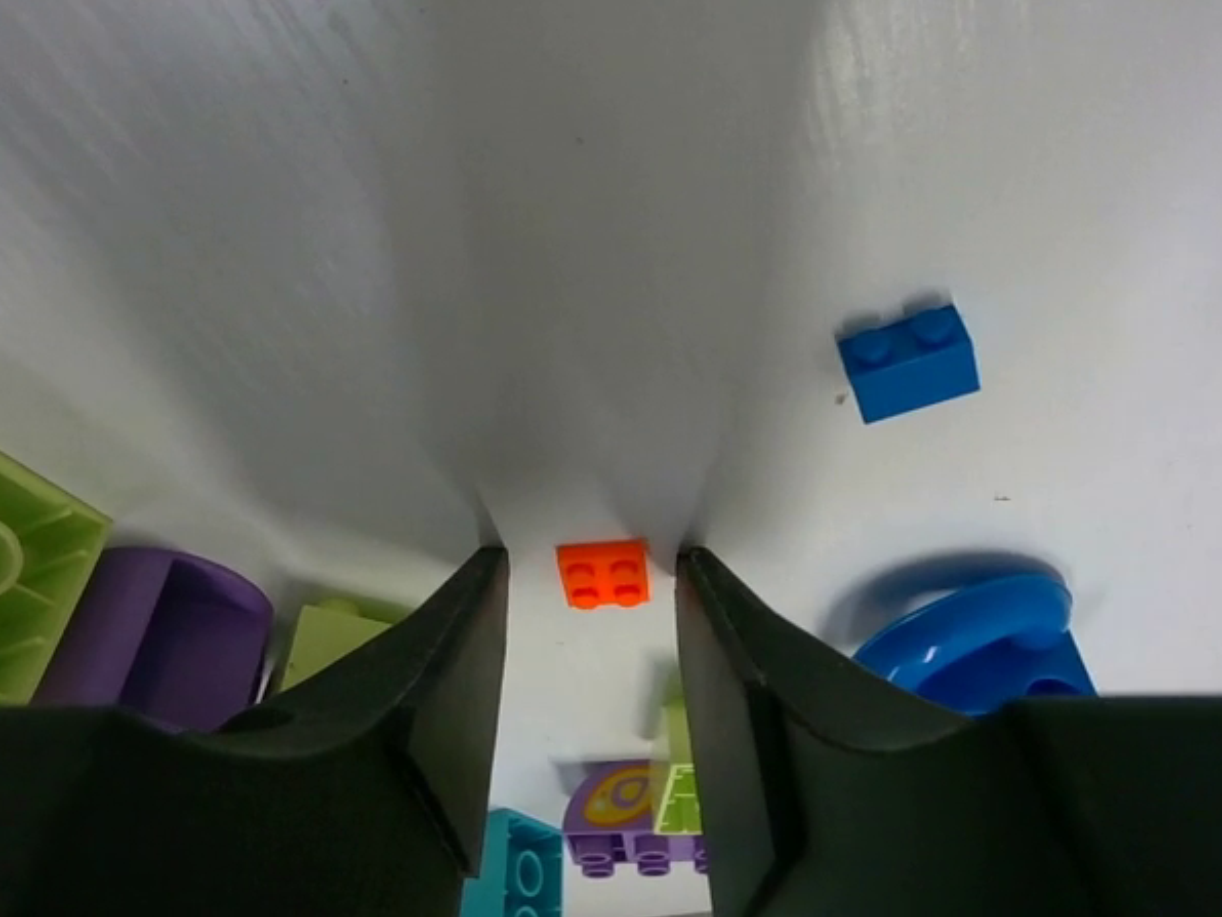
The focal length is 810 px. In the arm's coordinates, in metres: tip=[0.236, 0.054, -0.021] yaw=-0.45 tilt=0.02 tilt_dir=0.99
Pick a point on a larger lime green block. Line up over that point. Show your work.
Larger lime green block: pixel (17, 544)
Spot straight below the gripper: (588, 560)
Gap right in the picture: about -0.088 m
Gap up in the picture: about 0.022 m
Picture right, in the arm's axes = (cos(yaw), sin(yaw)) = (cos(-0.45), sin(-0.45)) = (0.900, -0.435)
Picture up, in the arm's axes = (-sin(yaw), cos(yaw)) = (0.435, 0.900)
Move = gap right * picture right + gap up * picture up = -0.088 * (0.900, -0.435) + 0.022 * (0.435, 0.900) = (-0.070, 0.058) m
Goal = tip + move = (0.236, 0.054) + (-0.070, 0.058) = (0.166, 0.112) m
Distance to move = sqrt((-0.070)^2 + 0.058^2) = 0.091 m
Lined up before the move (within 0.02 m)? 0.091 >= 0.02, so no
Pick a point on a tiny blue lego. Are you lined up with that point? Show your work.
Tiny blue lego: pixel (905, 366)
Spot straight below the gripper: (588, 560)
Gap right in the picture: about 0.042 m
Gap up in the picture: about 0.054 m
Picture right, in the arm's axes = (cos(yaw), sin(yaw)) = (cos(-0.45), sin(-0.45)) = (0.900, -0.435)
Picture up, in the arm's axes = (-sin(yaw), cos(yaw)) = (0.435, 0.900)
Move = gap right * picture right + gap up * picture up = 0.042 * (0.900, -0.435) + 0.054 * (0.435, 0.900) = (0.061, 0.030) m
Goal = tip + move = (0.236, 0.054) + (0.061, 0.030) = (0.297, 0.084) m
Distance to move = sqrt(0.061^2 + 0.030^2) = 0.068 m
Lined up (within 0.02 m)? 0.068 >= 0.02, so no
